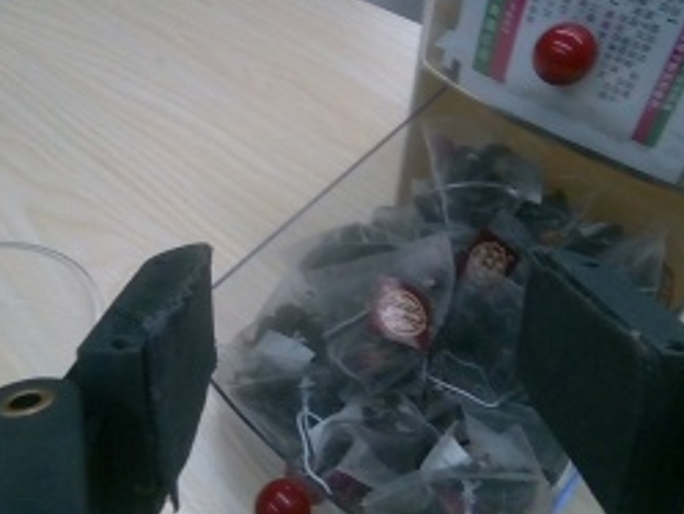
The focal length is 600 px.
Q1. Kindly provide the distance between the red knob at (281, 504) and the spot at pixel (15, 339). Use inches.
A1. Approx. 6.0 inches

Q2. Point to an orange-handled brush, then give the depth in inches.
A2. Orange-handled brush not visible

